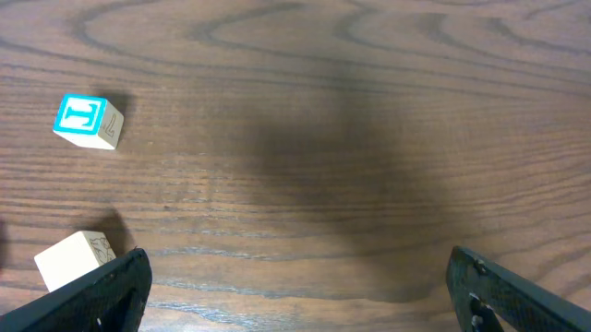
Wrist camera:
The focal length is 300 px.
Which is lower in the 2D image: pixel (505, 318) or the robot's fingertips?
Pixel (505, 318) is lower in the 2D image.

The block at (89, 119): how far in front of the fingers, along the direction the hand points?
The forward distance from the fingertips along the gripper's axis to the block at (89, 119) is 13.3 centimeters.

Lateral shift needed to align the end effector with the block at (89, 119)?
For the fingers to line up with the block at (89, 119), the hand should shift 14.6 centimeters left.

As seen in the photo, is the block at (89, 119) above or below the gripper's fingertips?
In the photo, the block at (89, 119) is above the gripper's fingertips.

